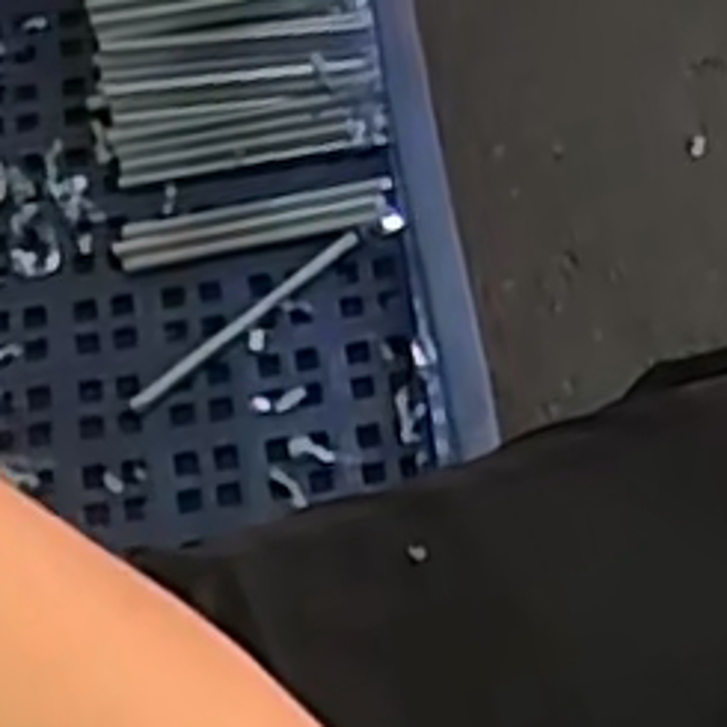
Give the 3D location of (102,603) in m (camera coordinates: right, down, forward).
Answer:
(-0.042, 0.038, 0.272)

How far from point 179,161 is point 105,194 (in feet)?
0.148

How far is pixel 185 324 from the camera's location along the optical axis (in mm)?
900

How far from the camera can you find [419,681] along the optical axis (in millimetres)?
361

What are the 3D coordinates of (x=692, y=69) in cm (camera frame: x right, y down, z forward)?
(19.3, -17.2, 96.0)

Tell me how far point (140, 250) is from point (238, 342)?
8.1 centimetres

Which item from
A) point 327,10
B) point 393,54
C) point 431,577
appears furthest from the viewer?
point 327,10

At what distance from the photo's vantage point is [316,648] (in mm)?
361

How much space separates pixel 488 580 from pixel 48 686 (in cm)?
13.6

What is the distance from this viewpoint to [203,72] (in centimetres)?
91.1

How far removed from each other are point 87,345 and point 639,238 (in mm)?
304

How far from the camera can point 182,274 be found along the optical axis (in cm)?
91.2

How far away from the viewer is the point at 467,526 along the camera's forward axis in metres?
0.378

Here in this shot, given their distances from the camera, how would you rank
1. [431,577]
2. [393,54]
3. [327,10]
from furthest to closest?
[327,10], [393,54], [431,577]

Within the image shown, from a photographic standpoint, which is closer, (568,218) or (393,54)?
(393,54)

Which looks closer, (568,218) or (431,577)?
(431,577)

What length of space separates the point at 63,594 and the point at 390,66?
539 mm

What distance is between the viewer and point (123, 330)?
900 mm

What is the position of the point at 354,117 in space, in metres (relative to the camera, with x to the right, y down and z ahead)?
(-0.005, -0.136, 0.915)

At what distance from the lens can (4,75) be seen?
975 mm

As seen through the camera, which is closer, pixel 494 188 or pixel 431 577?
pixel 431 577

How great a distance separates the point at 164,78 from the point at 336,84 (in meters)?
0.095

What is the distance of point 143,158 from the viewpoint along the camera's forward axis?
93.5 centimetres
